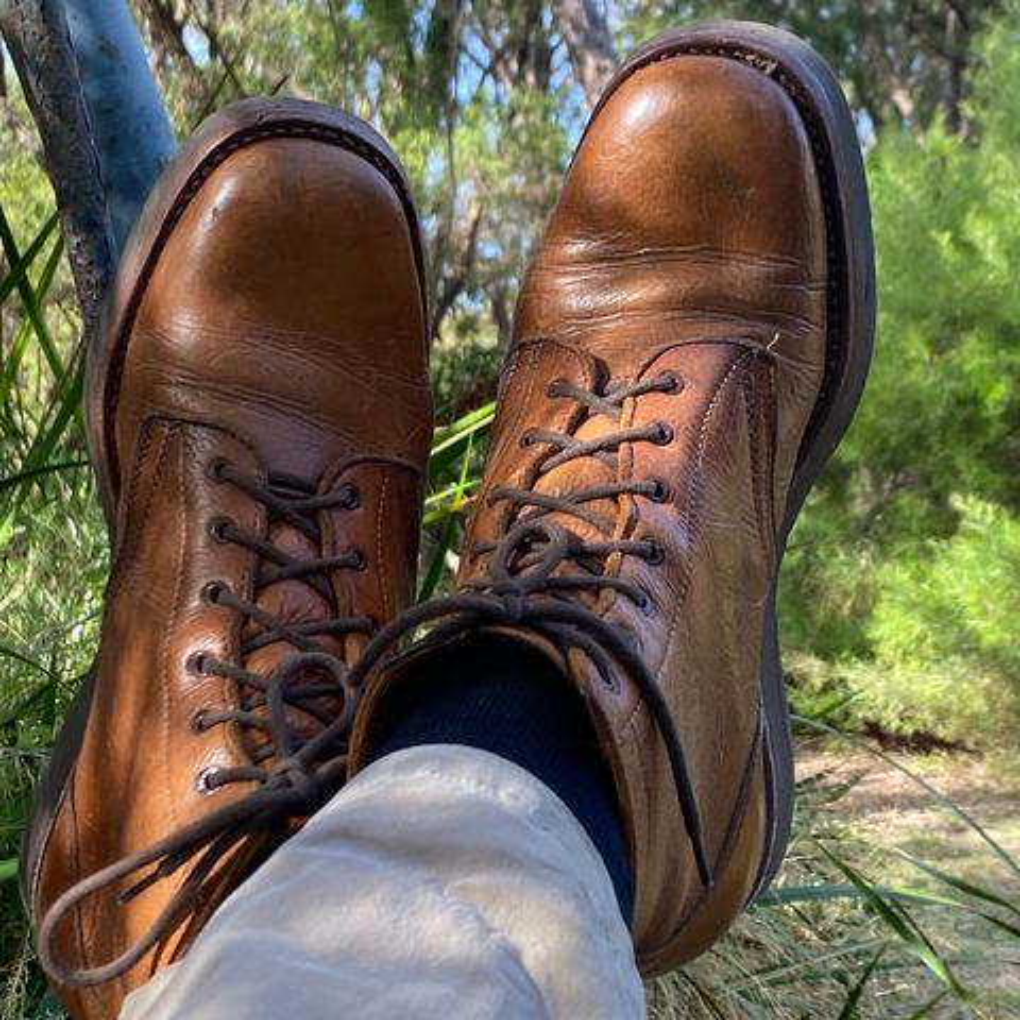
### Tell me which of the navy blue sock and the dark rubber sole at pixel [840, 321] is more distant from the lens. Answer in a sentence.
I think the dark rubber sole.

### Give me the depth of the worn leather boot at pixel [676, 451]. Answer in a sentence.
It's 64.4 cm away.

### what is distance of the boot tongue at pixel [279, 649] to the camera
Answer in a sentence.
I'd say 61.7 cm.

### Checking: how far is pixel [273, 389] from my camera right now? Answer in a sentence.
The depth is 67.1 cm.

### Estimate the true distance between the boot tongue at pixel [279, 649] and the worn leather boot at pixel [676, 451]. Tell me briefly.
Straight line: 13.4 cm.

